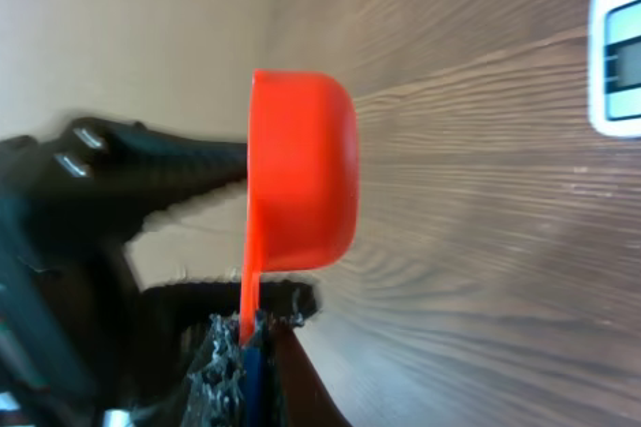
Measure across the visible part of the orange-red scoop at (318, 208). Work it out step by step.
Actual size ~ 2.5 cm
Edges: (249, 205), (357, 210)
Size in the image = sqrt((357 - 249)**2 + (210 - 205)**2) = 108 px
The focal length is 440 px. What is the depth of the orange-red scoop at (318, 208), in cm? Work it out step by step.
Distance = focal length * actual size / size in the image = 440 * 2.5 / 108 = 10.2 cm
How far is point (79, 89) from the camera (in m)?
0.775
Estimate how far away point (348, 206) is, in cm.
10.2
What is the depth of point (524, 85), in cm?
29.0
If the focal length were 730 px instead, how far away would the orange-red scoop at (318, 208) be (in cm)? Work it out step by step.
Distance = focal length * actual size / size in the image = 730 * 2.5 / 108 = 16.9 cm
